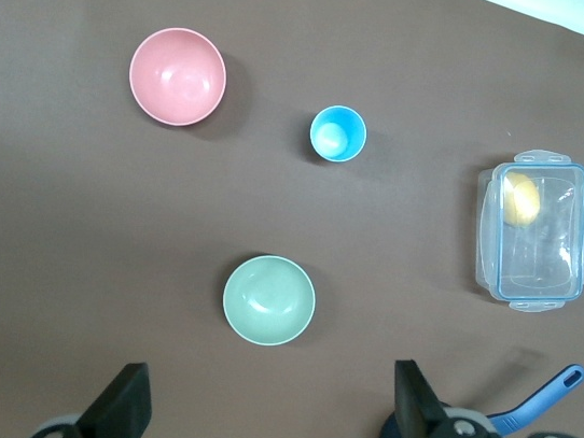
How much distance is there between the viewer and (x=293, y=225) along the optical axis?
0.655 m

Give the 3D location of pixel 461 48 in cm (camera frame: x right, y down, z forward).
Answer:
(26.4, -26.5, 63.8)

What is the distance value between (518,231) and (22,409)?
82.5cm

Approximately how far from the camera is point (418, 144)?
25.49 inches

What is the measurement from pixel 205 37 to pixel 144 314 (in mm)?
439

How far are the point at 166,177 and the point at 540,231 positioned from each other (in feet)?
1.916

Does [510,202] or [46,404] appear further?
[46,404]

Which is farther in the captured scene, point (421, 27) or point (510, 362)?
point (510, 362)

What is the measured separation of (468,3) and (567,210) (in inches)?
13.97

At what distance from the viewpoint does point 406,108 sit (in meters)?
0.643

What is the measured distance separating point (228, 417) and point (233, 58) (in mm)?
566

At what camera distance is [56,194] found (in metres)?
0.643

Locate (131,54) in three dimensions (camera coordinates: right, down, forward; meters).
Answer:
(-0.242, -0.250, 0.630)

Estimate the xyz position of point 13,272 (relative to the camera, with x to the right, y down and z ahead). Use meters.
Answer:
(-0.432, 0.083, 0.651)

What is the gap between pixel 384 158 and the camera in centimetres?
64.8

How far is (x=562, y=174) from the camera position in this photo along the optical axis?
1.997ft

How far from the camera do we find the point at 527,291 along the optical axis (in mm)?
626

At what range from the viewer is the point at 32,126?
2.084 ft

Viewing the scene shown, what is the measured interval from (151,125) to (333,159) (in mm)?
284

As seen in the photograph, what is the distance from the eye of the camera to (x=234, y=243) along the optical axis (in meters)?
0.655
